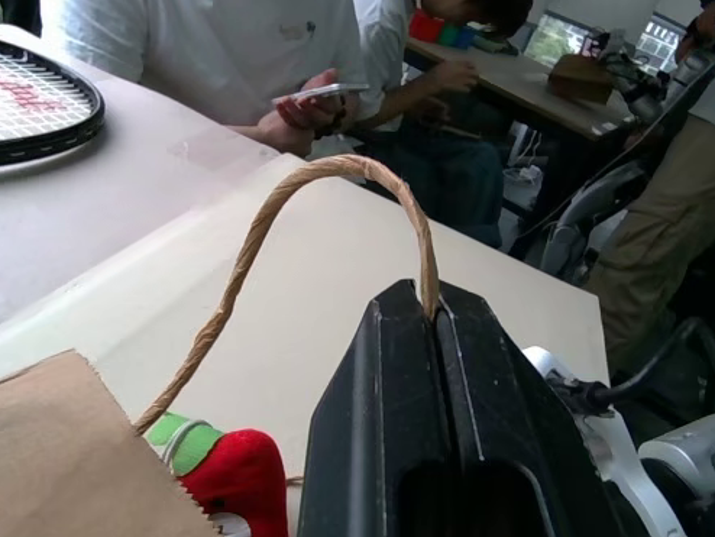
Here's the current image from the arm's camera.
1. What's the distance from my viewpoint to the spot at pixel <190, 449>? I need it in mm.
Roughly 228 mm.
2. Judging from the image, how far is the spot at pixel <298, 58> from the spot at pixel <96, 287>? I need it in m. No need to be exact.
My estimate is 0.64 m.
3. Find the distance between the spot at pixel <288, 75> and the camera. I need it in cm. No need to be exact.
The camera is 90 cm from the spot at pixel <288, 75>.
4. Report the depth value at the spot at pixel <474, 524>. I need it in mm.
It's 62 mm away.
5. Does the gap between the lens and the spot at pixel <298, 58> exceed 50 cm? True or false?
true
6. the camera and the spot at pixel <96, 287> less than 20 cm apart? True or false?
false
